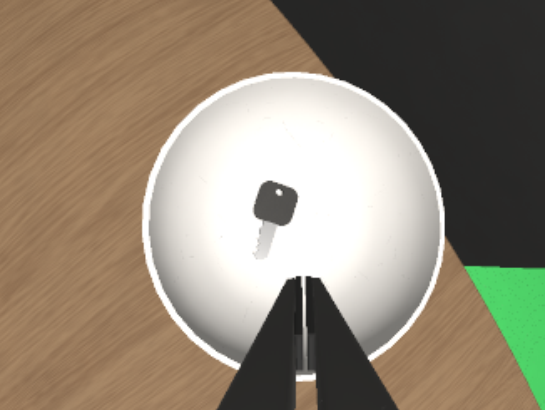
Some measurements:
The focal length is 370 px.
### Does the key appear on the right-hand side relative to the gripper?
nope

### Compute the lateral displacement of the bowl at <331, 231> from the center of the fingertips. A rough figure will do.
right: 0.02 m

### need to line the fingers up with the point at <76, 223>, which way, left or right?
left

